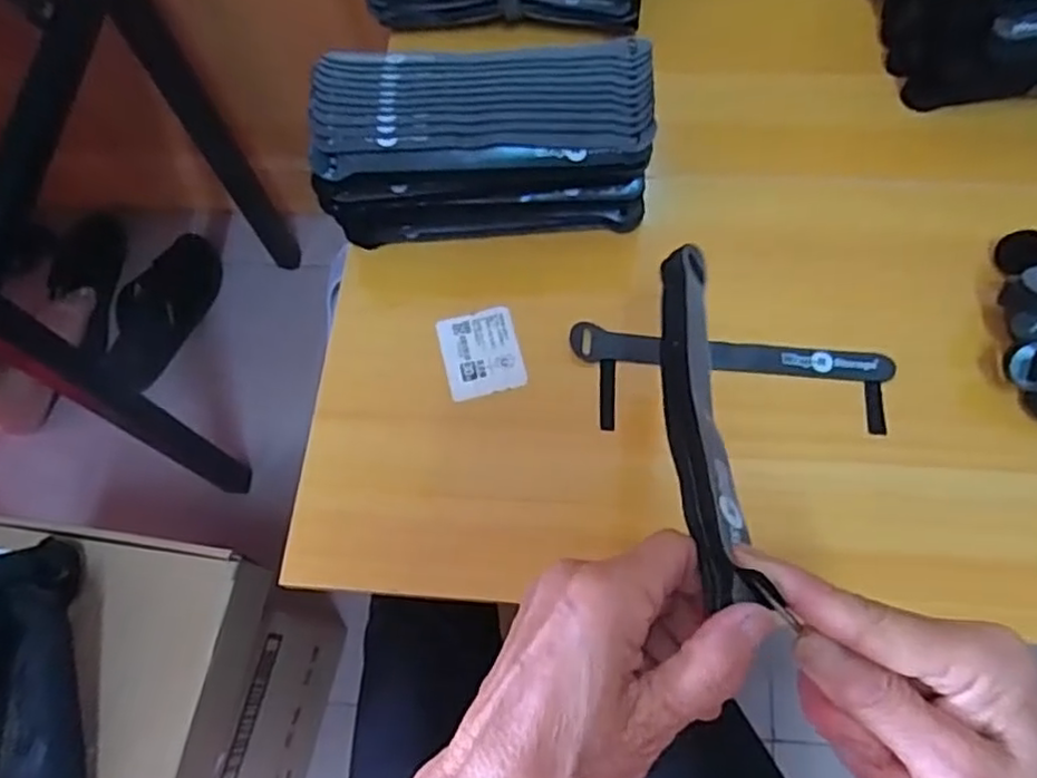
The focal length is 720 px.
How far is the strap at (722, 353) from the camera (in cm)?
45.4
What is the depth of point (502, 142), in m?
0.419
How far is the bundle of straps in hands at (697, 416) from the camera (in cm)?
29.9
